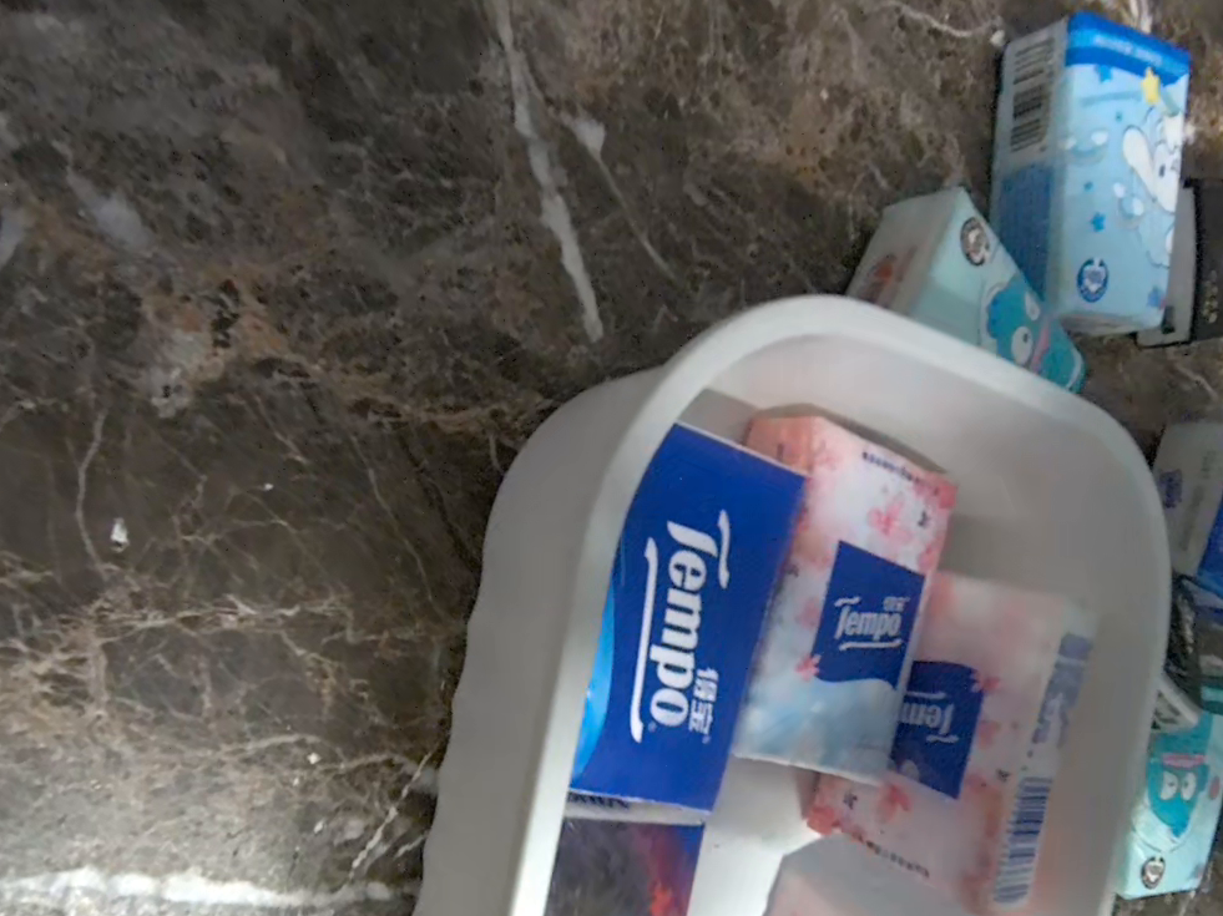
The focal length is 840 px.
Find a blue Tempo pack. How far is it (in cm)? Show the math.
Pixel: (707, 529)
Edge pixels: (625, 816), (732, 444)
Span in pixels = √((732 − 625)² + (816 − 444)²) = 387 px
Real span ≈ 7.3 cm
Distance from the camera = focal length × real span ÷ span in pixels = 840 × 7.3 ÷ 387 = 15.8 cm
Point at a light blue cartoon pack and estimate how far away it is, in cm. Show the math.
Pixel: (1090, 112)
Edge pixels: (995, 163), (1179, 184)
Span in pixels = √((1179 − 995)² + (184 − 163)²) = 185 px
Real span ≈ 5.3 cm
Distance from the camera = focal length × real span ÷ span in pixels = 840 × 5.3 ÷ 185 = 24.1 cm
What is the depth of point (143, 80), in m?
0.146
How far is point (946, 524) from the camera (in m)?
0.208
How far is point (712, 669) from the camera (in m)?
0.172
